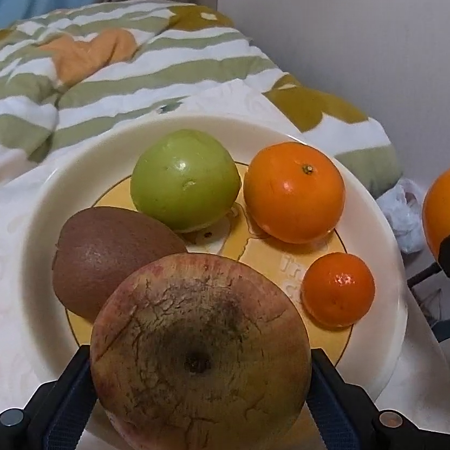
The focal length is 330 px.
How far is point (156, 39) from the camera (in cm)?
65.3
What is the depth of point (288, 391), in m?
0.09
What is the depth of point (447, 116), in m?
0.46
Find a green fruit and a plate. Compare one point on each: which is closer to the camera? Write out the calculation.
Green fruit: at (185, 181), depth ≈ 15.4 cm
Plate: at (89, 176), depth ≈ 18.0 cm
Depths: 15.4 < 18.0
Answer: green fruit
